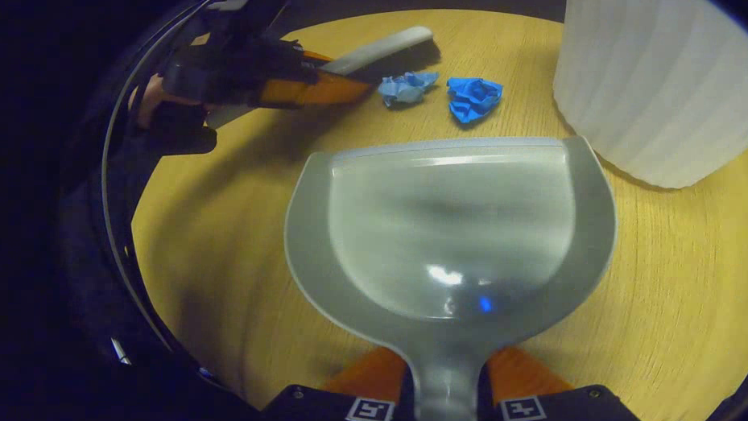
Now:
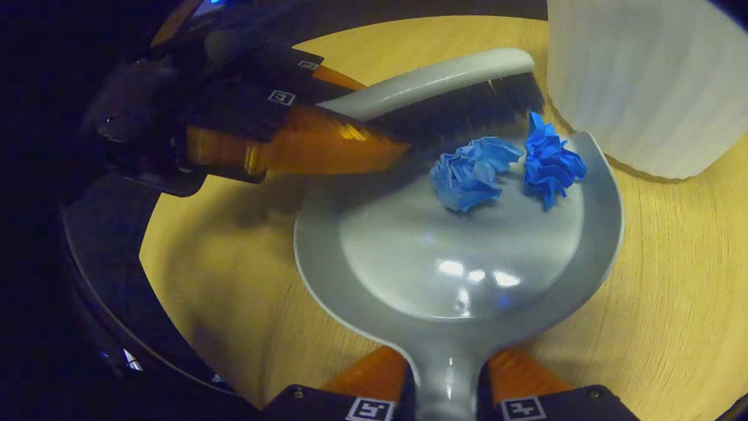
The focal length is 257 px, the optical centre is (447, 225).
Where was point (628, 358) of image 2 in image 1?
[620, 355]
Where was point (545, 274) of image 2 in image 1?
[540, 273]
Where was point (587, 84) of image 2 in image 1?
[597, 92]
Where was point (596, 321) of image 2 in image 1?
[592, 320]
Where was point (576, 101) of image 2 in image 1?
[583, 107]
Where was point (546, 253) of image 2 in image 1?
[540, 253]
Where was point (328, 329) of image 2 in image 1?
[325, 326]
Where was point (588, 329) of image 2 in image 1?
[584, 327]
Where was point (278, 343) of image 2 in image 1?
[273, 340]
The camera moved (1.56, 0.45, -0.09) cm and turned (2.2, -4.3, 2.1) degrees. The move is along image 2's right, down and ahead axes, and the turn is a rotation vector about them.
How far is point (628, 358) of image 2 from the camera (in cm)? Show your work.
Match in image 1: (620, 355)
Lens distortion: too large to triangulate
Depth by eye ~ 11.4 cm
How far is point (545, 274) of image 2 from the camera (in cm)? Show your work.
Match in image 1: (540, 273)
Lens distortion: too large to triangulate
Depth by eye ~ 14.4 cm
